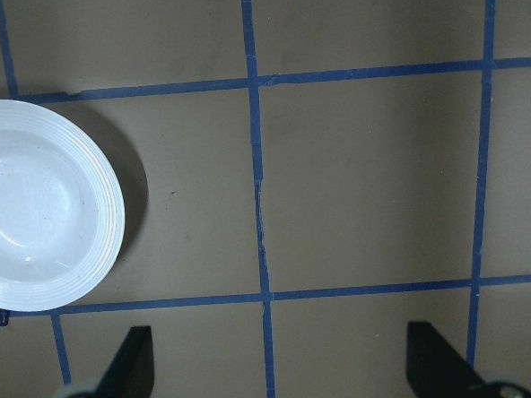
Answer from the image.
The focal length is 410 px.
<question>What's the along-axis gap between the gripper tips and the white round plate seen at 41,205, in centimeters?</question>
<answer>Approximately 28.4 cm</answer>
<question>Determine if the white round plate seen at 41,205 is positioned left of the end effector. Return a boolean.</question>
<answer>True</answer>
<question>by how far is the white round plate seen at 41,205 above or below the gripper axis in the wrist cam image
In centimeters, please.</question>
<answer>Up 0.8 cm</answer>
